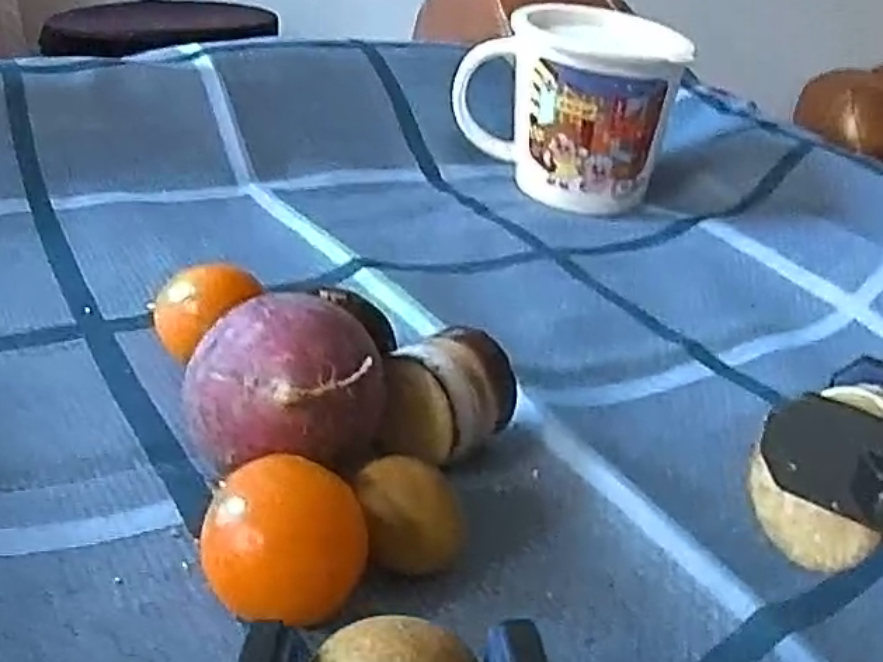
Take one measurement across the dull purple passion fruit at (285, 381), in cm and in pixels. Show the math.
Real size ≈ 5.1 cm
Endpoints: (183, 383), (388, 380)
Size in pixels = sqrt((388 - 183)^2 + (383 - 380)^2) = 205 px
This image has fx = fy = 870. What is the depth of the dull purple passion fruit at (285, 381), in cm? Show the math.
Depth = focal length * real size / size in pixels = 870 * 5.1 / 205 = 21.6 cm
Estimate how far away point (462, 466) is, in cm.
23.9
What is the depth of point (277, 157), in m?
0.423
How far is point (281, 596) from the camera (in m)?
0.173
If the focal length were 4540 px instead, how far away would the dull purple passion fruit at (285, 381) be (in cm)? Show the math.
Depth = focal length * real size / size in pixels = 4540 * 5.1 / 205 = 112.9 cm
